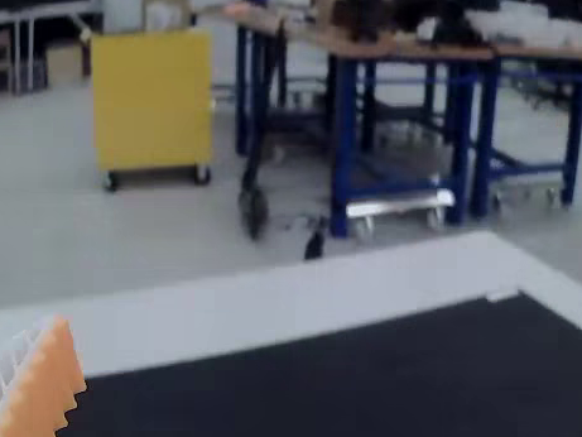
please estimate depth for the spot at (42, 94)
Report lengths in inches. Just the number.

239.6

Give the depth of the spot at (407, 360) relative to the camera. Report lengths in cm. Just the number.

89.5

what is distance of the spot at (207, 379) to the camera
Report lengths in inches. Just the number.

33.3

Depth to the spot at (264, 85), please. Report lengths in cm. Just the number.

411.6

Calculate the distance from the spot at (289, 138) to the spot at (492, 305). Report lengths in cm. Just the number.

367.7

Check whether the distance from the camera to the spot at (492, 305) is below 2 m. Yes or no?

Yes.

